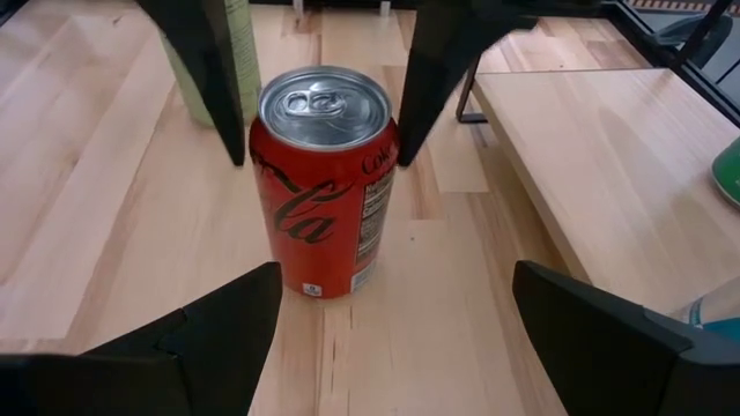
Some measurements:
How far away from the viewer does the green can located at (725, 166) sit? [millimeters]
237mm

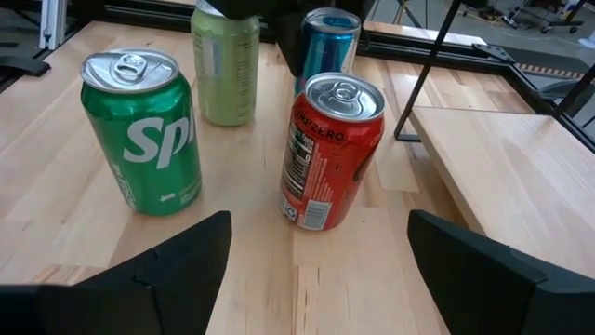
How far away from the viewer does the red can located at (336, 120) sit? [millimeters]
183mm

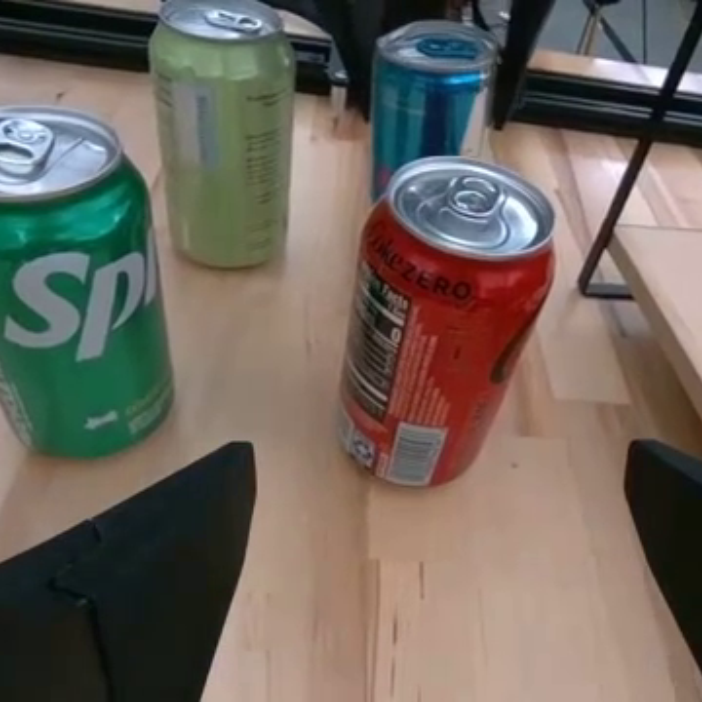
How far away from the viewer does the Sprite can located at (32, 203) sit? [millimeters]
175mm

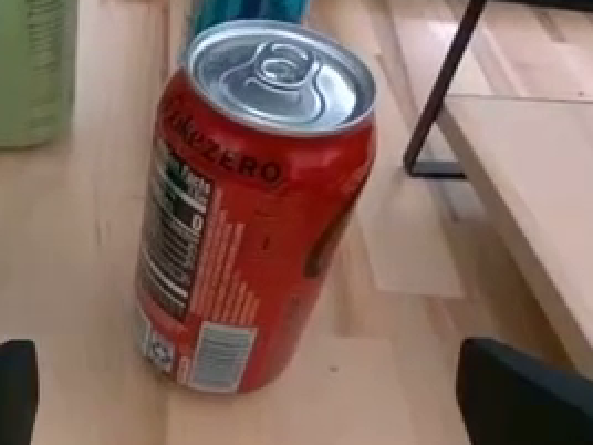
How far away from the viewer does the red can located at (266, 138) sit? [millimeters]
185mm

